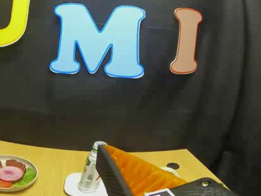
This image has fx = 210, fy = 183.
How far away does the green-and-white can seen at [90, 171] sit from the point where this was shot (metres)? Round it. Around 0.55 m.
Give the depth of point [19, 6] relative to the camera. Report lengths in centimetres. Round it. Around 64 cm.
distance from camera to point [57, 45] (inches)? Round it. 28 in, roughly.
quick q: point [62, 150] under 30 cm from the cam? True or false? False.
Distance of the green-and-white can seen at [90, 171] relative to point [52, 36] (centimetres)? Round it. Just about 56 cm.
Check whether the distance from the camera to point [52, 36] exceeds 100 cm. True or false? False.
